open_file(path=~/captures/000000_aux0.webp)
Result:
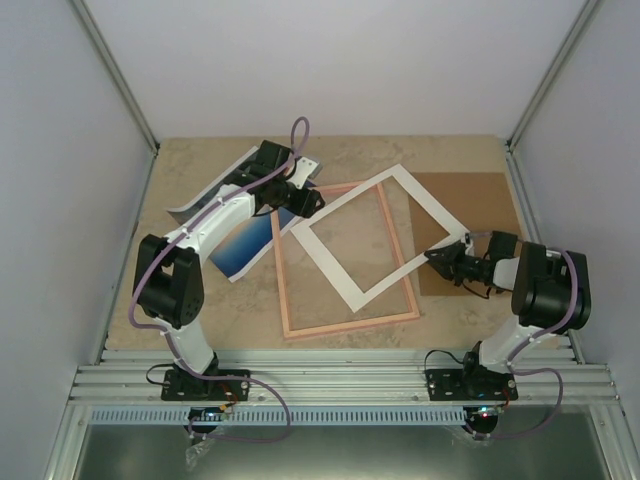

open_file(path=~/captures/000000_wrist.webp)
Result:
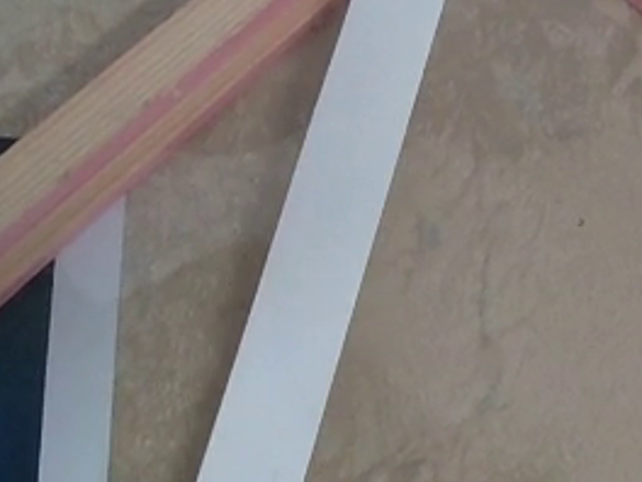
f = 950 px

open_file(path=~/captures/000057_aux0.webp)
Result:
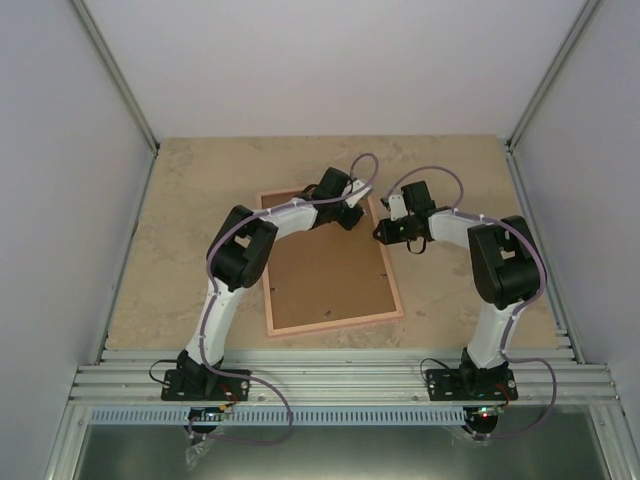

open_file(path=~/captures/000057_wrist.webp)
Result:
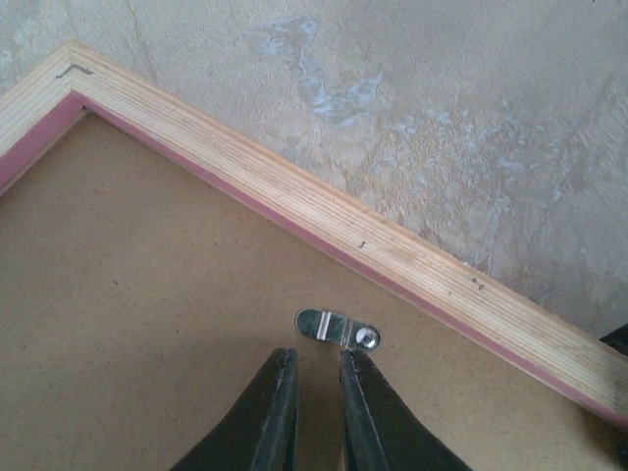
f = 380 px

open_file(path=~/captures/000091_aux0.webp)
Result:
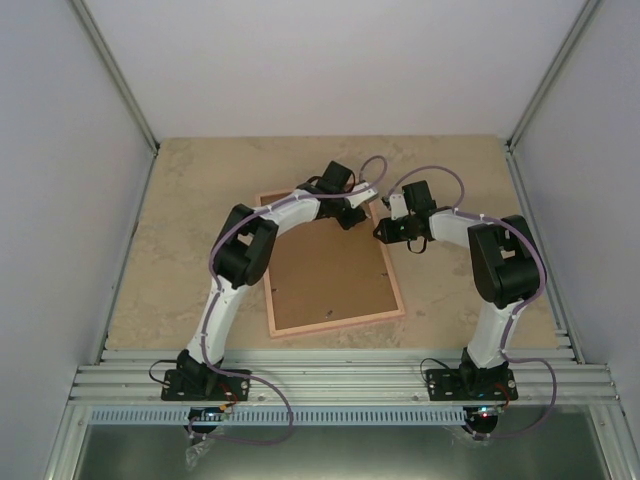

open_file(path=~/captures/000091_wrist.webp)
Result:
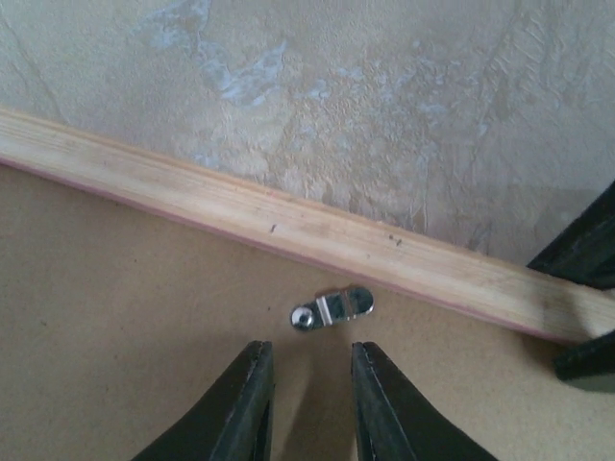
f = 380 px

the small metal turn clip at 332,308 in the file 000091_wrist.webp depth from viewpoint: 10.3 cm
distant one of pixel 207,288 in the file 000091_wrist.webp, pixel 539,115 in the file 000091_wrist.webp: Pixel 539,115 in the file 000091_wrist.webp
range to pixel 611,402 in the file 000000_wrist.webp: 25.6 cm
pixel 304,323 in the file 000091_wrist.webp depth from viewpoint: 10.3 cm
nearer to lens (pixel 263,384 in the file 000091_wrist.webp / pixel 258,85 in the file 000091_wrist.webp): Pixel 263,384 in the file 000091_wrist.webp
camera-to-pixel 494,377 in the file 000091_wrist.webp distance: 10.2 cm
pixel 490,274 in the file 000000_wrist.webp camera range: 26.9 cm
